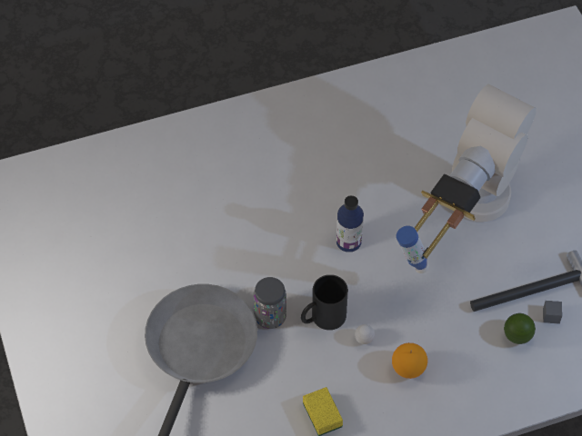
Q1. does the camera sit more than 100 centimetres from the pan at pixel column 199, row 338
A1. Yep.

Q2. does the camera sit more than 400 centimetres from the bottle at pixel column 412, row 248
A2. Nope.

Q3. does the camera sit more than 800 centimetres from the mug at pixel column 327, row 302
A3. Nope.

